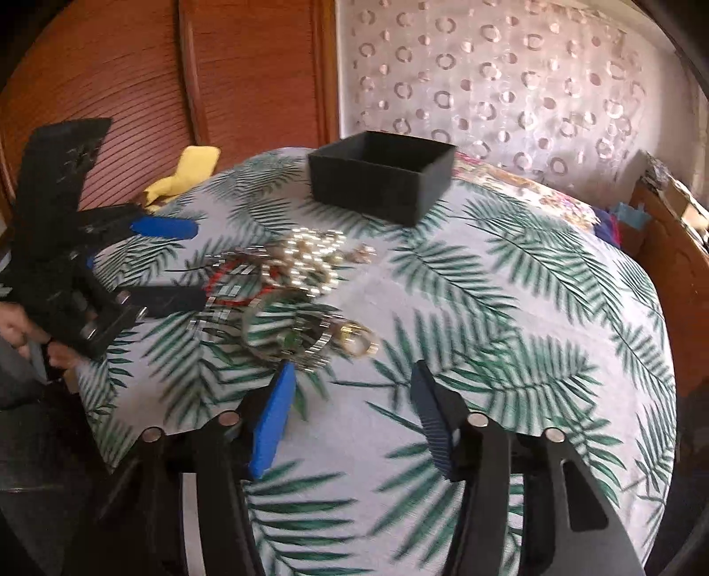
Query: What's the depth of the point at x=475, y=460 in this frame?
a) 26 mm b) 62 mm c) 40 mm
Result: b
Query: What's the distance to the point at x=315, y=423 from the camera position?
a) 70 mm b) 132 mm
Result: b
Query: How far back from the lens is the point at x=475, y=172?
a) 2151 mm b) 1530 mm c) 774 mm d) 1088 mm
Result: d
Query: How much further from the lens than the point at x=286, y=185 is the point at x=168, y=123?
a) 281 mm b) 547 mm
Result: a
